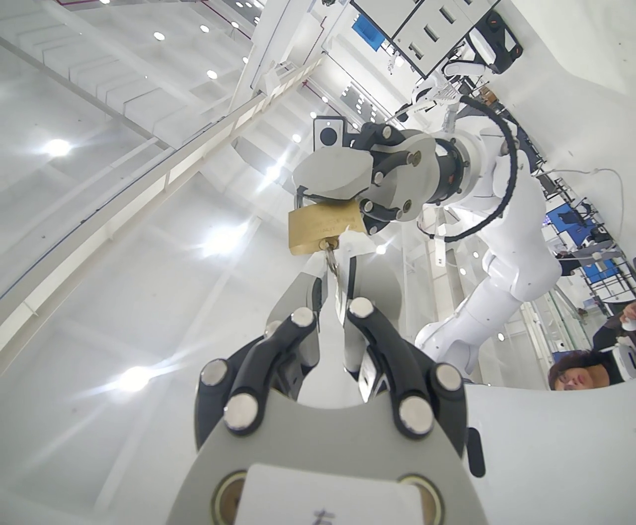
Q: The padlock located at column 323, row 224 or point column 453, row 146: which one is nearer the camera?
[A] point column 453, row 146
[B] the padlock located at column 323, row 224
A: B
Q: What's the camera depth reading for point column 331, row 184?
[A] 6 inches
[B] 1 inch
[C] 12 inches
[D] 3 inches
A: A
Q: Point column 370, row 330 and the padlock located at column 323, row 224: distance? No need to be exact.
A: 3 inches
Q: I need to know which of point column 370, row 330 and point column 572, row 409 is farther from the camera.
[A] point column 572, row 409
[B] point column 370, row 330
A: A
